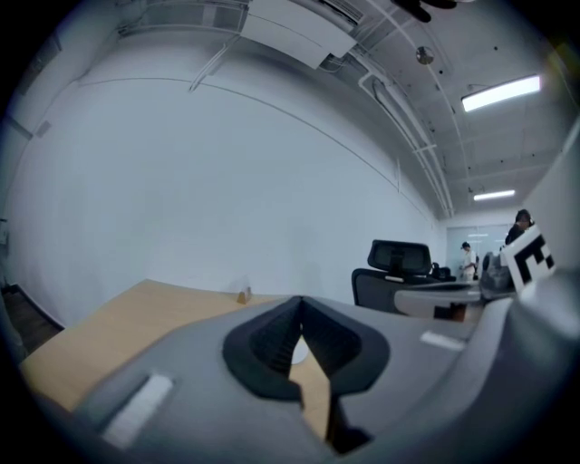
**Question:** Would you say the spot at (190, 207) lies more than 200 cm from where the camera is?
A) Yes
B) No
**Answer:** B)

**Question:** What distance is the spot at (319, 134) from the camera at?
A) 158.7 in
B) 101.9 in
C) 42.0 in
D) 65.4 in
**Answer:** C)

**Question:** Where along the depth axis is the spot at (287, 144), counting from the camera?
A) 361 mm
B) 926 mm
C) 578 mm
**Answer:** B)

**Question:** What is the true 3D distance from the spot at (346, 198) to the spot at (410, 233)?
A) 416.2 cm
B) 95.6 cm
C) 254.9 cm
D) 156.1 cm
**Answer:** D)

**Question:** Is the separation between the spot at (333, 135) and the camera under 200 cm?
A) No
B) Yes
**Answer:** B)

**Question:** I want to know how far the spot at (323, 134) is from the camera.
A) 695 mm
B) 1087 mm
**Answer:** B)

